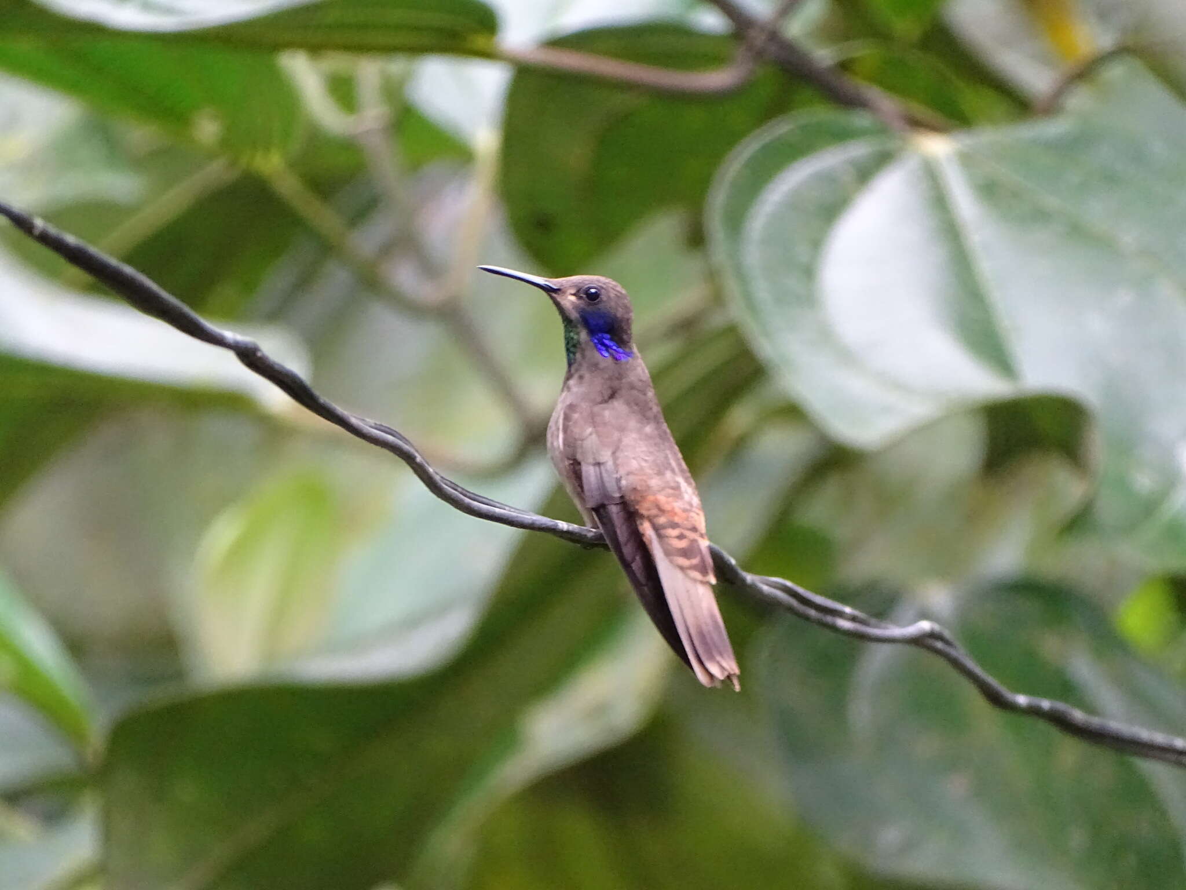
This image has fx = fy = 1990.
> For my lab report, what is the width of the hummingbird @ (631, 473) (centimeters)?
Close to 2.6 centimeters.
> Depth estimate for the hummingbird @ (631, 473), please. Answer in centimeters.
Around 44.2 centimeters.
